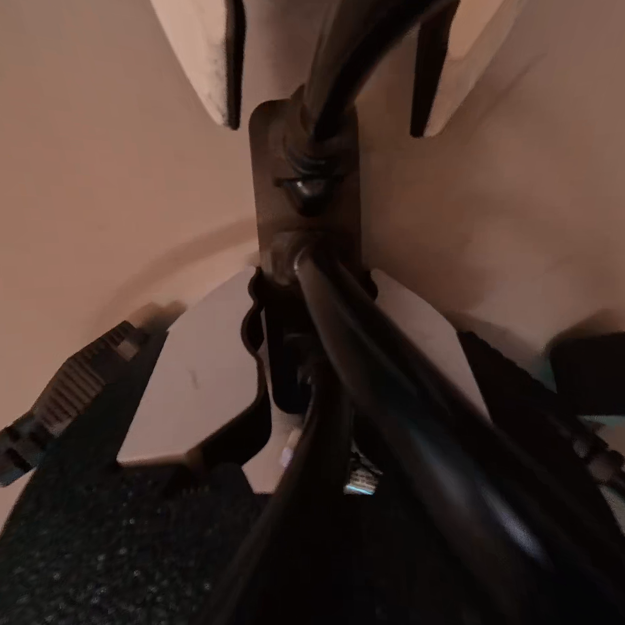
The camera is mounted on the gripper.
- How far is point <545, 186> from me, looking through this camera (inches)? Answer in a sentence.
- The camera is separated from point <545, 186> by 5.3 inches.
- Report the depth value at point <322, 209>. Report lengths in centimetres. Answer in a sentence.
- The camera sees point <322, 209> at a depth of 10.5 centimetres.
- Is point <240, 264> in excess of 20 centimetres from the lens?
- Nope.
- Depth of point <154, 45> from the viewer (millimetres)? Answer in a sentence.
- Point <154, 45> appears at a camera distance of 126 millimetres.
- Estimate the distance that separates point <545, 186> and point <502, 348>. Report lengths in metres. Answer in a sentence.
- The 3D distance between point <545, 186> and point <502, 348> comes to 0.074 metres.
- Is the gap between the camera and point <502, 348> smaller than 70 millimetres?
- Nope.
